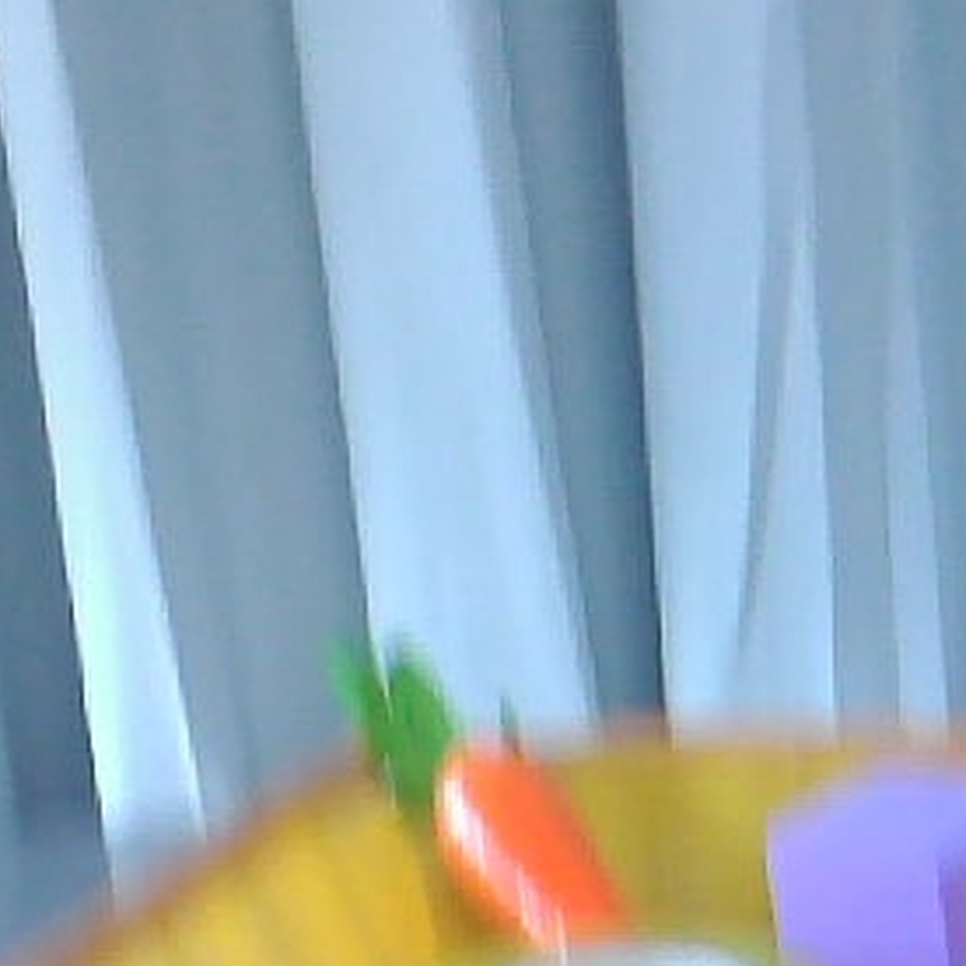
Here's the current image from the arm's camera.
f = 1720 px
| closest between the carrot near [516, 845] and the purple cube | The purple cube |
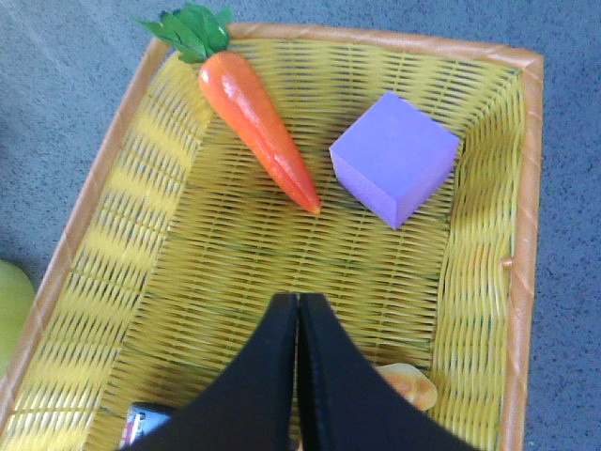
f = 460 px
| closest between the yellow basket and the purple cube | The purple cube |
